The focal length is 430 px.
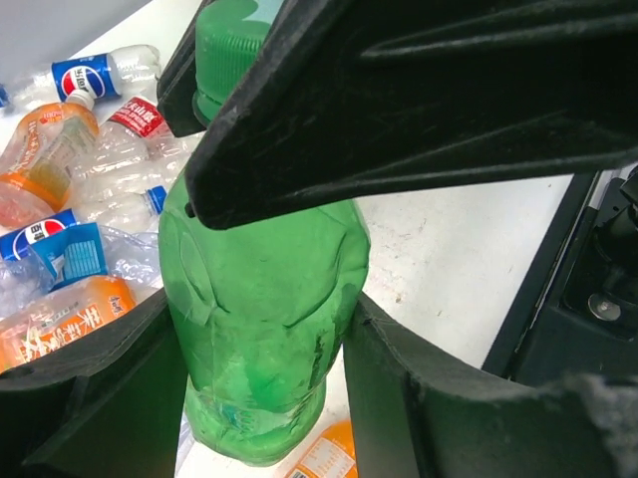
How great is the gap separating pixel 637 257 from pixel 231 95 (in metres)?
0.504

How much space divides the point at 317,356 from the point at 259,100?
0.066 metres

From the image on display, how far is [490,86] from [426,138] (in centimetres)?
1.3

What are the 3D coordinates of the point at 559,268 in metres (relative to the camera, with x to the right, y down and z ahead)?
(0.256, 0.032, 0.482)

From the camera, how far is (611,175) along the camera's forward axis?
558 millimetres

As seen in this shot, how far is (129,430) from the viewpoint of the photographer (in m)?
0.081

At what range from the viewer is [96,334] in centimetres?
9.3

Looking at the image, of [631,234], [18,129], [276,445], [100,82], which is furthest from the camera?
[100,82]

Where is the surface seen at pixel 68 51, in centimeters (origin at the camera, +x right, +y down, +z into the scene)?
(-38.6, -29.0, 63.1)

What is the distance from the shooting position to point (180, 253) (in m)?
0.096

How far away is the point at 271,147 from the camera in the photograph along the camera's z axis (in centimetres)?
7.0

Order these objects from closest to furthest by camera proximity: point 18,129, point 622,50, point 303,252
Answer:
point 622,50 < point 303,252 < point 18,129

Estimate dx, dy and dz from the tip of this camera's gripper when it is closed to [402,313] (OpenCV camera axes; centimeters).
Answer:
(10.2, 5.7, 29.9)

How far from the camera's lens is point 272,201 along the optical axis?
0.248 ft

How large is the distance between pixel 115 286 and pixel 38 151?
7.54 inches

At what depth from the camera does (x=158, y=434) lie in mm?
100

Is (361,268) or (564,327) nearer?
(361,268)

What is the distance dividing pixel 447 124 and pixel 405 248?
1.362 feet

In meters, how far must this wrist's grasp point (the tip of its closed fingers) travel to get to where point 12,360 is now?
0.308

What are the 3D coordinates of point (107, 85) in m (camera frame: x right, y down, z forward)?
(-0.283, -0.206, 0.553)

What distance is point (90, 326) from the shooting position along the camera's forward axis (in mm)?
348

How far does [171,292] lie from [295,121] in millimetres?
55

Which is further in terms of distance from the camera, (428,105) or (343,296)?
(343,296)

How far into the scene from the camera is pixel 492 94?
7.6 cm

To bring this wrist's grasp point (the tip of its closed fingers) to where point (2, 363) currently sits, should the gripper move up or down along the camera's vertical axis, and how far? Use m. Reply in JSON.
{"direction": "down", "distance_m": 0.084}

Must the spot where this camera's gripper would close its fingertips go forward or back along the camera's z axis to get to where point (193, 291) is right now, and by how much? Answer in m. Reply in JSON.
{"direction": "back", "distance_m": 0.051}
